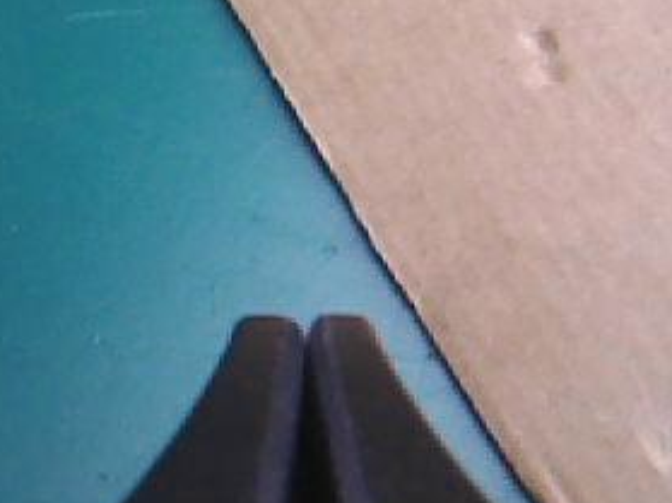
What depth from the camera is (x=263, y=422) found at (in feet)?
0.32

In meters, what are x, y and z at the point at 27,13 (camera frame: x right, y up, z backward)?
(-0.060, 0.046, -0.226)

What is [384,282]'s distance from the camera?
211 millimetres

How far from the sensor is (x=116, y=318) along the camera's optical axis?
0.21 metres

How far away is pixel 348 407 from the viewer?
100 millimetres

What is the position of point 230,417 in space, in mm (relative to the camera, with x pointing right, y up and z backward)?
(-9, -13, -98)

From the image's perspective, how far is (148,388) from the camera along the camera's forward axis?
0.21 meters

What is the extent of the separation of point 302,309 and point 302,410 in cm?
10.8

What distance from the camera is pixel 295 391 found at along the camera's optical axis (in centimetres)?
10.4

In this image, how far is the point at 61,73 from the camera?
0.730 ft

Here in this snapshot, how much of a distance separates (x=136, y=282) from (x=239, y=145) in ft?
0.10

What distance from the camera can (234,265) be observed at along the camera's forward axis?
0.21 metres

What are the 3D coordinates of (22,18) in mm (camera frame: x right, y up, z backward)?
(-61, 45, -226)

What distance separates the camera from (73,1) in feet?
0.74
